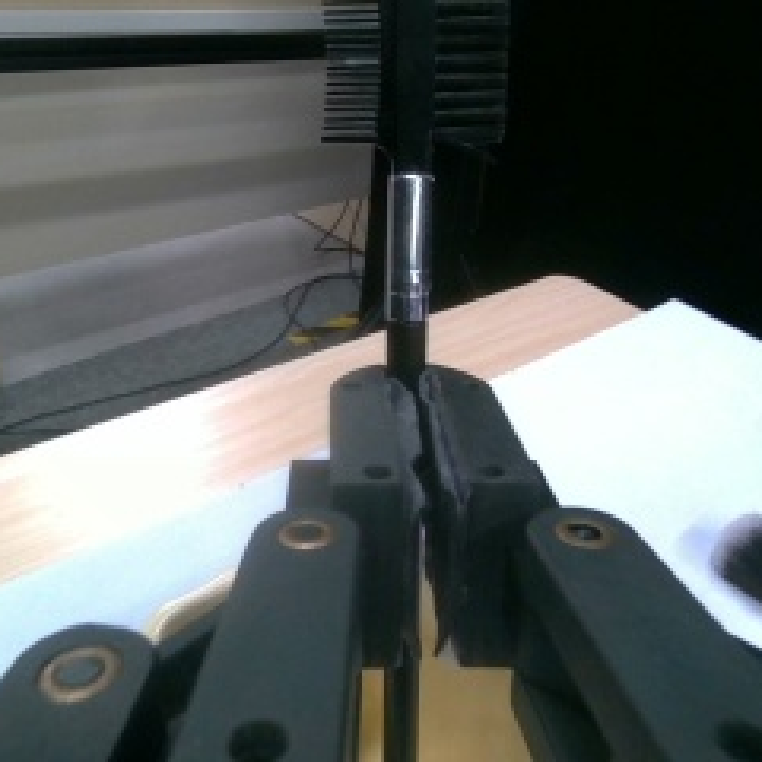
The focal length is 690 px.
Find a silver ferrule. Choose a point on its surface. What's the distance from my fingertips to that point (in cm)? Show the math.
Where the fingertips would meet: at (399, 426), depth ≈ 11.4 cm
Silver ferrule: at (407, 185), depth ≈ 10.6 cm
Forward = object depth - fingertip depth = 10.6 - 11.4 = -0.8 cm
Right of the fingertips ≈ 0.1 cm
Down from the fingertips ≈ -3.8 cm
Total distance = √(forward² + right² + down²) = √((-0.8)² + 0.1² + (-3.8)²) = 3.9 cm
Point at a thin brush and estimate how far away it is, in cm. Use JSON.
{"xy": [757, 557], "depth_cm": 29.9}
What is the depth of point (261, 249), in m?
1.925
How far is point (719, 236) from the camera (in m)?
0.992
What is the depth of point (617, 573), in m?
0.065
